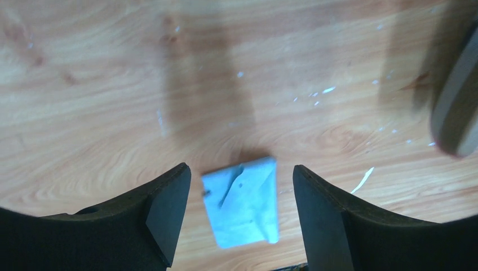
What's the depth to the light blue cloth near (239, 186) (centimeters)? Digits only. 21.3
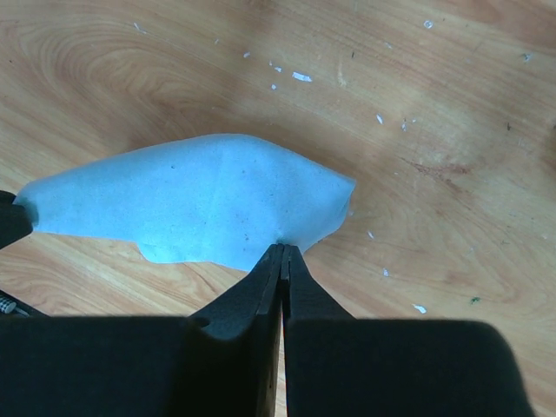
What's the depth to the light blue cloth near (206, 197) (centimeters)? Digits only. 15.1
